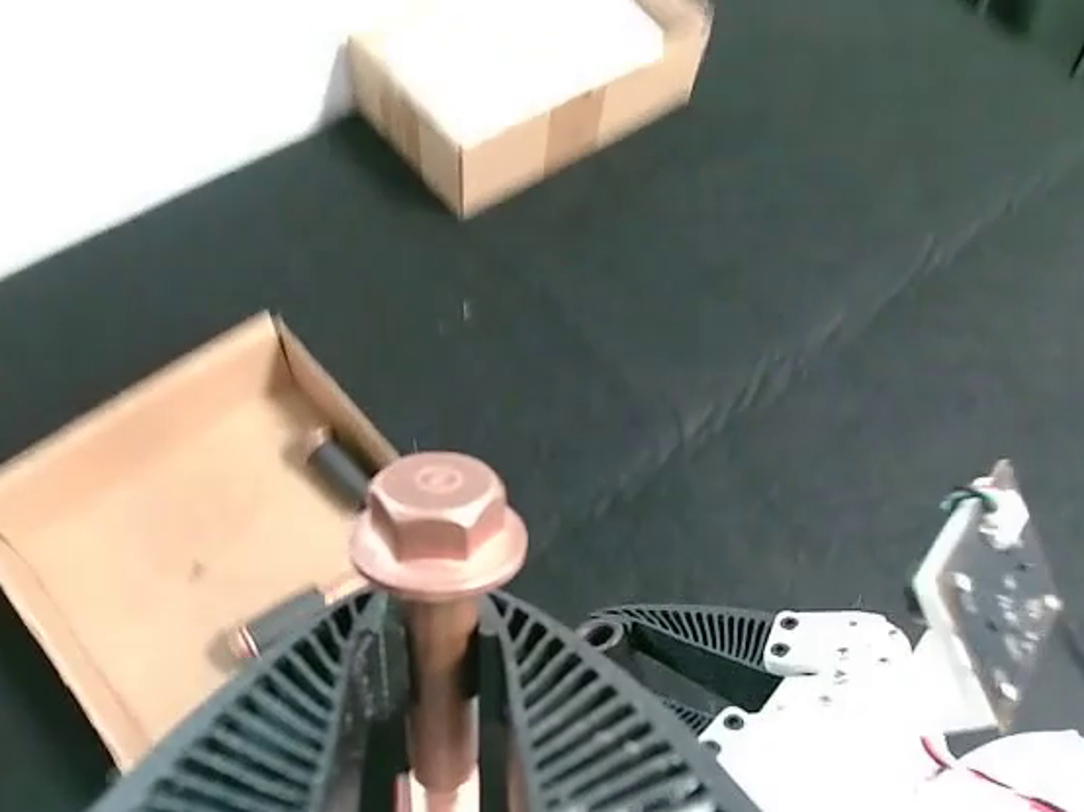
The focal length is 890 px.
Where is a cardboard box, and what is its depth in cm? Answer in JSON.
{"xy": [169, 517], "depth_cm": 38.8}
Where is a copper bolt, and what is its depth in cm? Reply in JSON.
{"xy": [439, 539], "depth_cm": 10.4}
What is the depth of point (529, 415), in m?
0.43
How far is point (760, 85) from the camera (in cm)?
55.0
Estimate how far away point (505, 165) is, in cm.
46.9
